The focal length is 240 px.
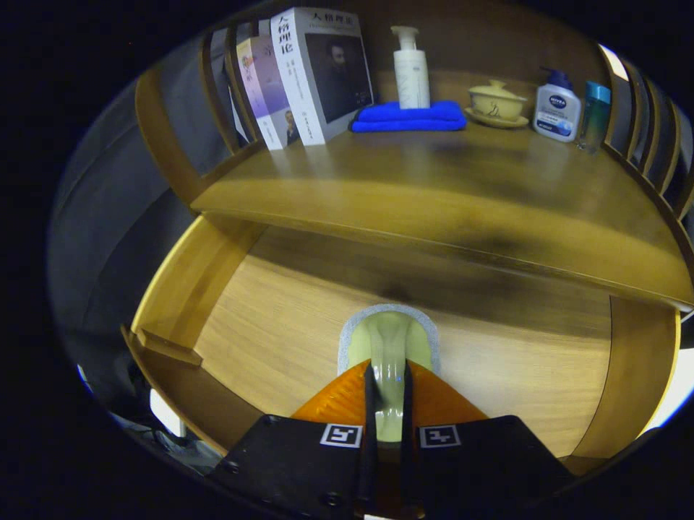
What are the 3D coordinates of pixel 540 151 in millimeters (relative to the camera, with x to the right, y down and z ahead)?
(189, -137, 157)

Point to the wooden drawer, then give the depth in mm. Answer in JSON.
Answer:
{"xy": [273, 339], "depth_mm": 233}

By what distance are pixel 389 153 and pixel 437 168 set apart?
55 millimetres

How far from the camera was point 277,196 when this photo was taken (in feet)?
0.617

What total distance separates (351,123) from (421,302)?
0.259 meters

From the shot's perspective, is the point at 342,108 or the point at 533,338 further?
the point at 342,108

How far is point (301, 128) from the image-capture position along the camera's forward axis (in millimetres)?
238

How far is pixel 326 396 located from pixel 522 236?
13.9cm

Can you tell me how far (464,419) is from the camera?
6.3cm

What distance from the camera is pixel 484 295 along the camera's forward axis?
201 millimetres

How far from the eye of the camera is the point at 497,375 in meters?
0.150

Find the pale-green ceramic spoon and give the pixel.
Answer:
(389, 344)

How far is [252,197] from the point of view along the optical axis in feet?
0.660

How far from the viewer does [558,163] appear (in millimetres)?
139

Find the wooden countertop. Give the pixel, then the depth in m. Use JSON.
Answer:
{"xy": [432, 188], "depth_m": 0.145}

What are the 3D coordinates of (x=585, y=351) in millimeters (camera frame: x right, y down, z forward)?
(225, 103, 122)

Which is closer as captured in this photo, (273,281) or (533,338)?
(533,338)

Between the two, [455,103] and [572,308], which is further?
[455,103]

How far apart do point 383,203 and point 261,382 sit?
0.225m

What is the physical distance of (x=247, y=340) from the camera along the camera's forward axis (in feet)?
0.784
